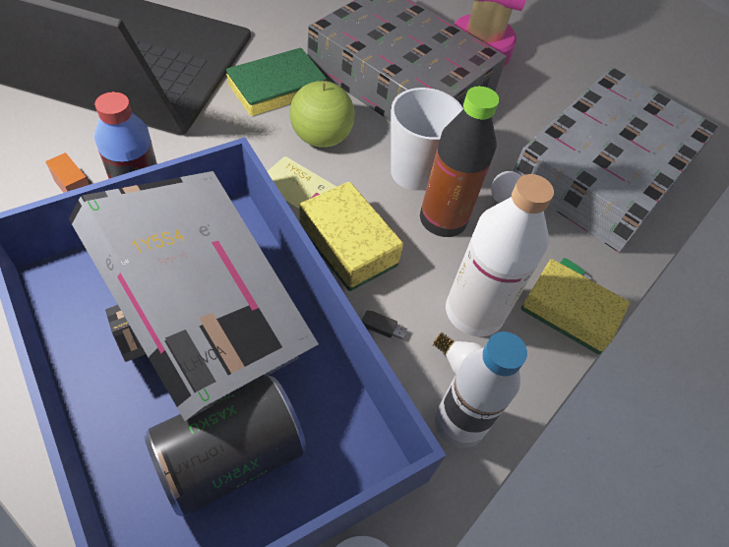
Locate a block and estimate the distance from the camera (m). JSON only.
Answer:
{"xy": [66, 173], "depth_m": 0.644}

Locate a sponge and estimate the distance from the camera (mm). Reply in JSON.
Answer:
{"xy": [576, 306], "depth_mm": 616}

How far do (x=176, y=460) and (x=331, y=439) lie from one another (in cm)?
14.4

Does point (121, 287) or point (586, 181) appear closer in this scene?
point (121, 287)

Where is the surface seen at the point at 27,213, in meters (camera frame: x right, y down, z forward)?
(-0.311, -0.055, 0.564)

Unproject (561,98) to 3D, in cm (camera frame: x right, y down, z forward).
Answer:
(27.2, -24.1, 84.5)

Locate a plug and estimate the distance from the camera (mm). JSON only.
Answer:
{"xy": [383, 325], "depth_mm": 606}

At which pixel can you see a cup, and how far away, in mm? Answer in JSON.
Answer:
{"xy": [421, 120], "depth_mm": 713}

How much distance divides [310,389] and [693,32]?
0.851 meters

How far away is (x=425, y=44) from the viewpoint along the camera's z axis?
783 mm

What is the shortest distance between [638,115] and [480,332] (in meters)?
0.366

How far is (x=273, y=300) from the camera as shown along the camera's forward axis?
0.527m

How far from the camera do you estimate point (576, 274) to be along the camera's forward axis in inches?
25.13

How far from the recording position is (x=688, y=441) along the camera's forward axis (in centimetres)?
127.2

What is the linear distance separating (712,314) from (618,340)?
0.886 feet

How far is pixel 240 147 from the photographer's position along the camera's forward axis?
637 mm

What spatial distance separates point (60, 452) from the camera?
0.450m

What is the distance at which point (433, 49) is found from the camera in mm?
778

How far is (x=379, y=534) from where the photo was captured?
503mm

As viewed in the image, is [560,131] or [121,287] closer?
[121,287]

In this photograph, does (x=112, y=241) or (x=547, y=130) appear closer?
(x=112, y=241)
